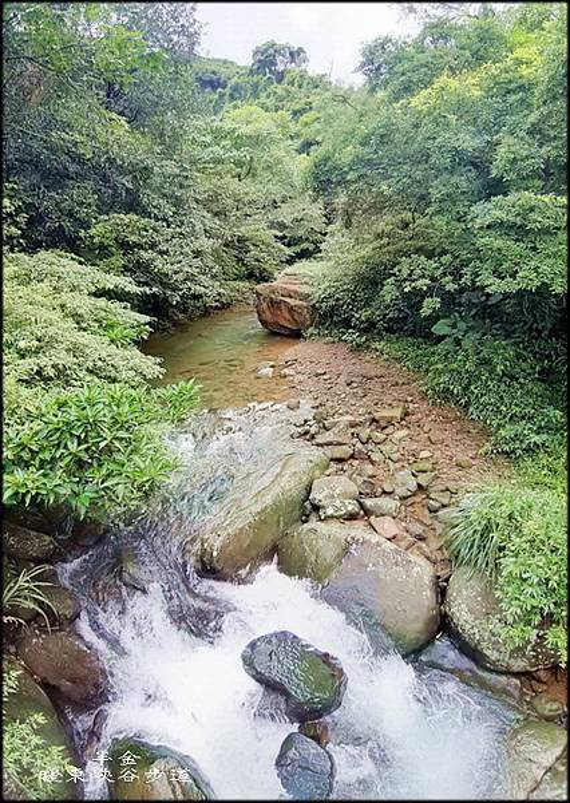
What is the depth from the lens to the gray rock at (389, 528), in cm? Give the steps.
Edge pixels: (371, 517), (401, 536)
Real span across the view ≈ 27.4 cm
Span in pixels = √((401 - 371)² + (536 - 517)²) = 36 px
Focal length ≈ 530 px
Distance from the camera = focal length · real span / span in pixels = 530 · 27.4 / 36 = 403.4 cm
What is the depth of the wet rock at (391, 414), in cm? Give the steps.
Edge pixels: (372, 418), (407, 413)
Real span across the view ≈ 36.7 cm
Span in pixels = √((407 - 372)² + (418 - 413)²) = 35 px
Distance from the camera = focal length · real span / span in pixels = 530 · 36.7 / 35 = 555.7 cm
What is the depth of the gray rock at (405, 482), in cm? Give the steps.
Edge pixels: (405, 469), (405, 499)
Real span across the view ≈ 25.1 cm
Span in pixels = 499 - 469 = 30 px
Distance from the camera = focal length · real span / span in pixels = 530 · 25.1 / 30 = 443.4 cm
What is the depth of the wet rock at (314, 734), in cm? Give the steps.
Edge pixels: (298, 731), (329, 731)
Real span across the view ≈ 17.8 cm
Span in pixels = 329 - 298 = 31 px
Distance from the camera = focal length · real span / span in pixels = 530 · 17.8 / 31 = 304.3 cm
